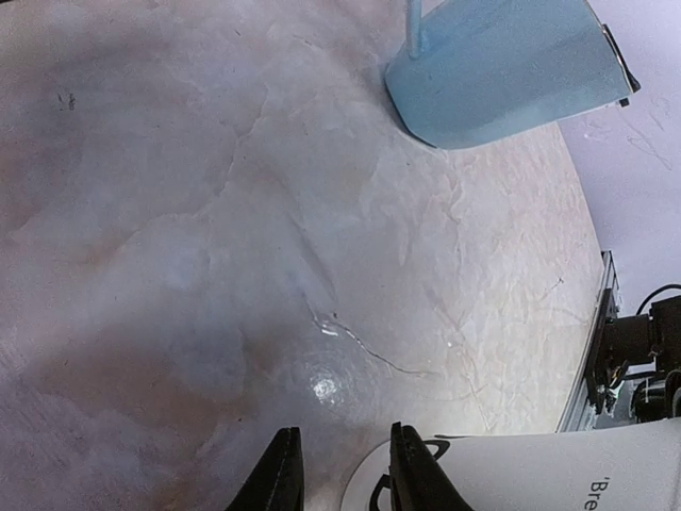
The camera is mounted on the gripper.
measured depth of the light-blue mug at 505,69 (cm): 13.1
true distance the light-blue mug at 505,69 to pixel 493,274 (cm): 12.6
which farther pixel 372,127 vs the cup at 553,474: pixel 372,127
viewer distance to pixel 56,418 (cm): 7.0
